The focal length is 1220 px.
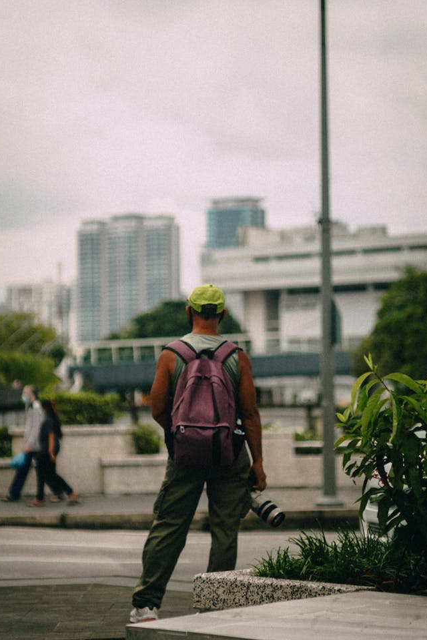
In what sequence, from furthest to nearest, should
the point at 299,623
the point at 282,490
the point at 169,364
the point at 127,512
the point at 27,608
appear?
the point at 282,490 > the point at 127,512 > the point at 27,608 > the point at 169,364 > the point at 299,623

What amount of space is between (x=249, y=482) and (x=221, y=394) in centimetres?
56

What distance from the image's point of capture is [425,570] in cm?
511

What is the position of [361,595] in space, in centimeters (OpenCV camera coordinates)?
(60, 112, 495)

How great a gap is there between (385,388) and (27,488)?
13348mm

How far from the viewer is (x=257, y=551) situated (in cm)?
1119

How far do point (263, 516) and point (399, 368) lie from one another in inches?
2150

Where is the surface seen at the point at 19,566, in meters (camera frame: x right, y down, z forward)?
(-1.67, 2.12, 10.43)

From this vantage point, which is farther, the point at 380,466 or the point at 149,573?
the point at 149,573

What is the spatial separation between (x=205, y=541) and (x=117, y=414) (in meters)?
10.4

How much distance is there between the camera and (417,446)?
15.8 ft

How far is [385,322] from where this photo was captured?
6366cm

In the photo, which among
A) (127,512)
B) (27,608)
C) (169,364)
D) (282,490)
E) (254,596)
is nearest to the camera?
(254,596)

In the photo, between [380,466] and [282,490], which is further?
[282,490]

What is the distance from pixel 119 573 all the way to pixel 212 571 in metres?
3.92

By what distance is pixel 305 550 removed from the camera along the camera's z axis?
218 inches

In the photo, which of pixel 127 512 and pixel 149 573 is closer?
pixel 149 573

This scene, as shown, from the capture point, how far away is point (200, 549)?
11.7 m

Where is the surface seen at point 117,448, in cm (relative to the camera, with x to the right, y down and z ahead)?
(-147, 197, 1859)

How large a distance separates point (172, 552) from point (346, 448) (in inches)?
56.6

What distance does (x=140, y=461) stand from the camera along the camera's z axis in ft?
58.9

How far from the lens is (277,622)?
4330mm

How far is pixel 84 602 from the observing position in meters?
8.14
